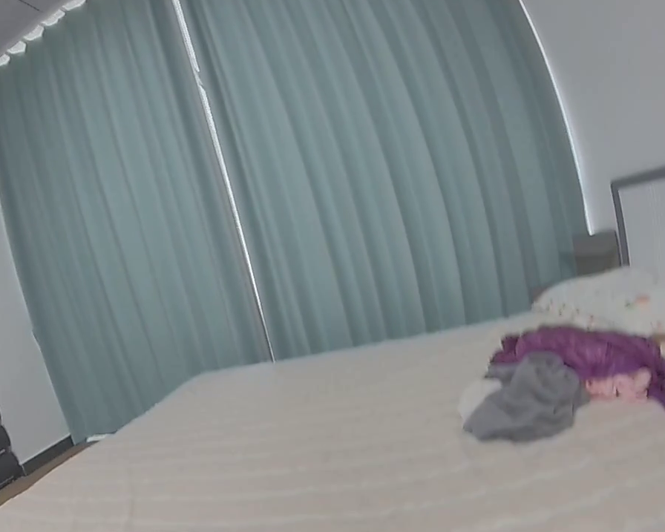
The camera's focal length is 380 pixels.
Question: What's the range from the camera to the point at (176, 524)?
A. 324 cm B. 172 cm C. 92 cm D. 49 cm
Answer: D

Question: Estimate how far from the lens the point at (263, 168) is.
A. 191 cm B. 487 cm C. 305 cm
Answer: A

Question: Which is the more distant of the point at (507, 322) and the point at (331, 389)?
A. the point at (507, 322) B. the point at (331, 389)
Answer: A

